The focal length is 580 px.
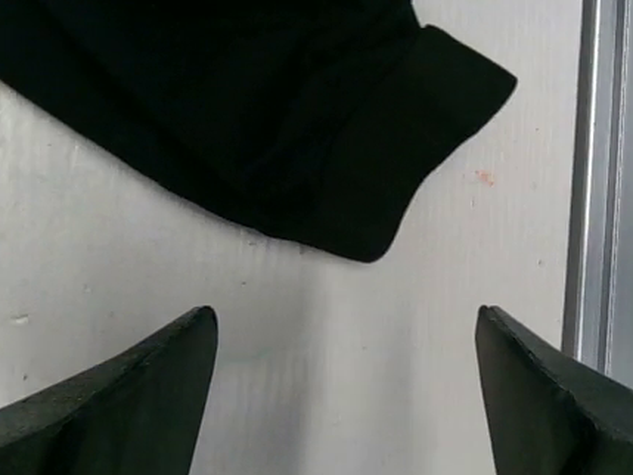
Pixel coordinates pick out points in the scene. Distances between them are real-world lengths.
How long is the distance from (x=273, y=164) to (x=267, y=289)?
47 millimetres

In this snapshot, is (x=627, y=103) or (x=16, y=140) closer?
(x=16, y=140)

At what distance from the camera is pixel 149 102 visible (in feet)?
0.56

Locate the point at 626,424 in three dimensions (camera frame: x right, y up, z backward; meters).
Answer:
(0.042, -0.025, -0.074)

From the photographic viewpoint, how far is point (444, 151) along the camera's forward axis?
0.666 ft

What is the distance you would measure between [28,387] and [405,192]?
13.2 cm

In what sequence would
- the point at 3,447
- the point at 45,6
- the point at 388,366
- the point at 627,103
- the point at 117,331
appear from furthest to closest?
the point at 627,103, the point at 388,366, the point at 117,331, the point at 45,6, the point at 3,447

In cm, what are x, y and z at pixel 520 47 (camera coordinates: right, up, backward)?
(8.5, 8.0, -23.1)

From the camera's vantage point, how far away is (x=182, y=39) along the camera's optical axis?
0.566ft

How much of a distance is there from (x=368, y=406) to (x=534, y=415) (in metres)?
0.12

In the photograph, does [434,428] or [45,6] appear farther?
[434,428]

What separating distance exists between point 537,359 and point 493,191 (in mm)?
138

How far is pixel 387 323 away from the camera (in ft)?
0.71

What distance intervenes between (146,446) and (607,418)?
0.08 metres

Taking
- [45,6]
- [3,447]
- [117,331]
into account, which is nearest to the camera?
[3,447]

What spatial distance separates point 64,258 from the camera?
18.0 centimetres

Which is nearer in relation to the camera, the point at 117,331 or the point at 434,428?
the point at 117,331

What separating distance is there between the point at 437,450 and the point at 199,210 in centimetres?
13.1

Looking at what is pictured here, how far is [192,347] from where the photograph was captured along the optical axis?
5.17 inches

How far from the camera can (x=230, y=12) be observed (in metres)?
0.17

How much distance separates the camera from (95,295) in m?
0.18

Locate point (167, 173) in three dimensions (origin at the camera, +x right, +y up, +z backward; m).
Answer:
(-0.045, 0.020, -0.182)

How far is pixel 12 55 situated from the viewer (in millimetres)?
167
